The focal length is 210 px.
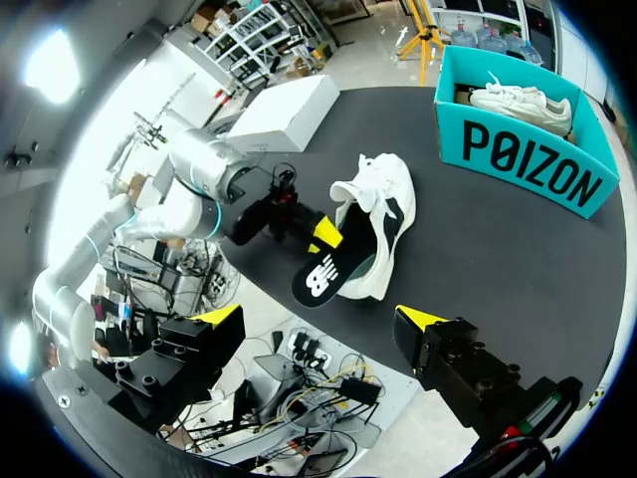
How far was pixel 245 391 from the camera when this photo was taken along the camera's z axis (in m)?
0.83

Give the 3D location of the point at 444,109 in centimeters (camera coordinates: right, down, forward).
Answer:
(19.8, -20.1, 24.9)

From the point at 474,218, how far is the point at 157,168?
173.30 inches

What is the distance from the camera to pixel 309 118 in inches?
22.18

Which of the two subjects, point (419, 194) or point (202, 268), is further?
point (202, 268)

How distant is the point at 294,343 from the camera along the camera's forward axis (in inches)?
41.27

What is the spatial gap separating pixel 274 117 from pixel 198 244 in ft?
6.20

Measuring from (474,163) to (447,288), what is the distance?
0.24 m

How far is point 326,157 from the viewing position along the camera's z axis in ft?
1.77

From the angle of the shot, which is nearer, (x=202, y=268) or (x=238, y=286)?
(x=238, y=286)

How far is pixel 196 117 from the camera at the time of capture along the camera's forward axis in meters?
3.47

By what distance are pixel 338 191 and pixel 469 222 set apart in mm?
249

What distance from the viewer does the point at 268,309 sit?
4.572 ft

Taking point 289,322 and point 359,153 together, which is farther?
point 289,322

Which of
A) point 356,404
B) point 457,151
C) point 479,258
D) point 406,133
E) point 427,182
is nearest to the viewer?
point 479,258

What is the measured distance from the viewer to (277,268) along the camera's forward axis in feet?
1.62

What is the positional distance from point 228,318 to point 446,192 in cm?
41.0

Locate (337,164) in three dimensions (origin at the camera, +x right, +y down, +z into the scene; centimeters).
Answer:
(4.4, -17.7, 51.1)

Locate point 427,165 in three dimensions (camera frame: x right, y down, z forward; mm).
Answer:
(227, -147, 389)

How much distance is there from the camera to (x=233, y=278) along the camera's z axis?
5.485ft

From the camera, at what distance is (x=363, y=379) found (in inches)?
32.98

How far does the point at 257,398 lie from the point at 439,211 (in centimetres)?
116.8

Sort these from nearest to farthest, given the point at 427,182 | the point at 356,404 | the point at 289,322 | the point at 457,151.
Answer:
the point at 457,151 → the point at 427,182 → the point at 356,404 → the point at 289,322
